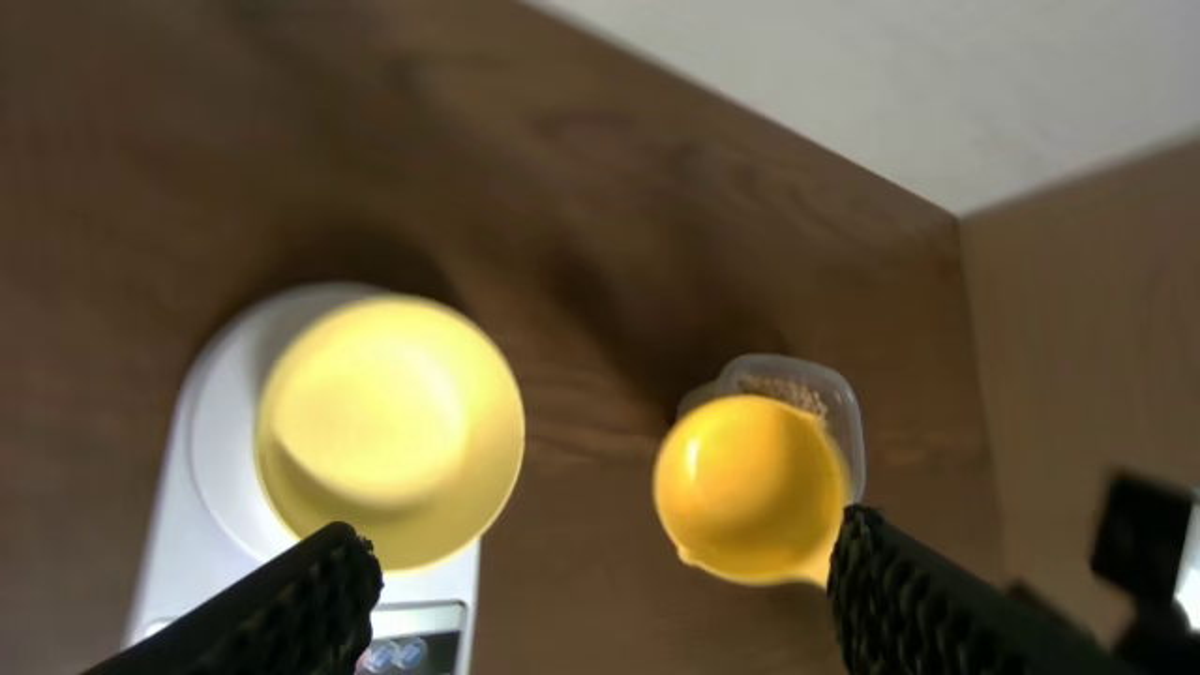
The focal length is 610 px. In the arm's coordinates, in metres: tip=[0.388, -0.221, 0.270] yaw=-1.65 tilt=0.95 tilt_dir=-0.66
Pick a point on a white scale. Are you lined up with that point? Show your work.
White scale: at (218, 533)
Spot straight below the gripper: (272, 526)
Offset right in the image ≈ -0.025 m
Offset up in the image ≈ -0.003 m
Image right, in the arm's axes = (cos(yaw), sin(yaw)) = (cos(-1.65), sin(-1.65)) = (-0.079, -0.997)
Image up, in the arm's axes = (-sin(yaw), cos(yaw)) = (0.997, -0.079)
Move = offset right × image right + offset up × image up = -0.025 × (-0.079, -0.997) + (-0.003) × (0.997, -0.079) = (-0.001, 0.025) m
New position = tip + move = (0.388, -0.221) + (-0.001, 0.025) = (0.387, -0.196) m
Length of the move = √((-0.001)² + 0.025²) = 0.025 m
Lined up (within 0.02 m)? 0.025 ≥ 0.02, so no
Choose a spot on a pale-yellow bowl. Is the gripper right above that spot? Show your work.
Pale-yellow bowl: at (389, 443)
Spot straight below the gripper: (272, 526)
Offset right in the image ≈ 0.040 m
Offset up in the image ≈ 0.041 m
Image right, in the arm's axes = (cos(yaw), sin(yaw)) = (cos(-1.65), sin(-1.65)) = (-0.079, -0.997)
Image up, in the arm's axes = (-sin(yaw), cos(yaw)) = (0.997, -0.079)
Move = offset right × image right + offset up × image up = 0.040 × (-0.079, -0.997) + 0.041 × (0.997, -0.079) = (0.038, -0.043) m
New position = tip + move = (0.388, -0.221) + (0.038, -0.043) = (0.426, -0.264) m
Length of the move = √(0.038² + (-0.043)²) = 0.057 m
Lined up (within 0.02 m)? 0.057 ≥ 0.02, so no
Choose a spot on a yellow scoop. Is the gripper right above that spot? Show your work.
Yellow scoop: at (752, 486)
Spot straight below the gripper: (272, 526)
Offset right in the image ≈ 0.123 m
Offset up in the image ≈ 0.018 m
Image right, in the arm's axes = (cos(yaw), sin(yaw)) = (cos(-1.65), sin(-1.65)) = (-0.079, -0.997)
Image up, in the arm's axes = (-sin(yaw), cos(yaw)) = (0.997, -0.079)
Move = offset right × image right + offset up × image up = 0.123 × (-0.079, -0.997) + 0.018 × (0.997, -0.079) = (0.008, -0.124) m
New position = tip + move = (0.388, -0.221) + (0.008, -0.124) = (0.396, -0.345) m
Length of the move = √(0.008² + (-0.124)²) = 0.124 m
Lined up (within 0.02 m)? 0.124 ≥ 0.02, so no
